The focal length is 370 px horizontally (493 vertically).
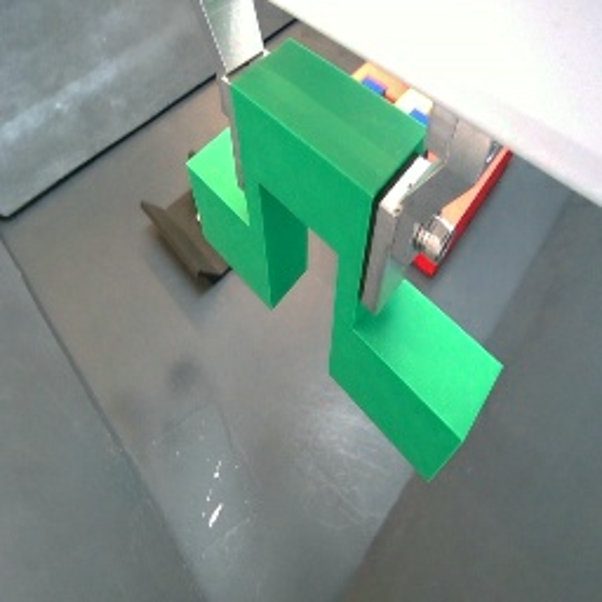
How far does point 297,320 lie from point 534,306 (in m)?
0.27

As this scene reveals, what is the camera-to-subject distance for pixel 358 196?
0.348 ft

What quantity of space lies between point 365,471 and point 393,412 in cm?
22.5

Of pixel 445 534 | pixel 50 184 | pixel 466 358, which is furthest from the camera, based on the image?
pixel 50 184

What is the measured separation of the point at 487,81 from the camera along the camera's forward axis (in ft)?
0.20

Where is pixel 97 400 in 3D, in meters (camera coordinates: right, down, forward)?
(-0.211, 0.081, 0.391)

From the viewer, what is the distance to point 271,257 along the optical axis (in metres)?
0.18

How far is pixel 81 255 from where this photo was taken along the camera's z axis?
0.48m

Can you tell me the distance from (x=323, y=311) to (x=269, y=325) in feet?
0.21

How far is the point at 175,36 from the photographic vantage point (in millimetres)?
599

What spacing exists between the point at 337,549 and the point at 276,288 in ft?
0.74

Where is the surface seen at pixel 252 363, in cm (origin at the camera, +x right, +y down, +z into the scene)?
(-4.6, 5.2, 40.9)

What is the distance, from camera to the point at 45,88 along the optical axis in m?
0.52

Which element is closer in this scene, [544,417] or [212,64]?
[544,417]

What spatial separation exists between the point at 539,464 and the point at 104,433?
38.6 cm

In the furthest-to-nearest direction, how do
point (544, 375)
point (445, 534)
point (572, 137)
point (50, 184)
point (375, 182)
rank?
point (50, 184)
point (544, 375)
point (445, 534)
point (375, 182)
point (572, 137)

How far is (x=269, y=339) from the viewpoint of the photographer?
42.1cm

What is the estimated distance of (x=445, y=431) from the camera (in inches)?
5.24

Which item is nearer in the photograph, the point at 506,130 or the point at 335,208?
the point at 506,130

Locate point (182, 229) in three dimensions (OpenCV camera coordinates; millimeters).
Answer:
(-148, -71, 484)

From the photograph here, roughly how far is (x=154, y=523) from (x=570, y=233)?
0.53 m

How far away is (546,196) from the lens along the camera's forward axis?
515 mm

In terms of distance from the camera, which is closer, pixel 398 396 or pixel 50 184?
pixel 398 396
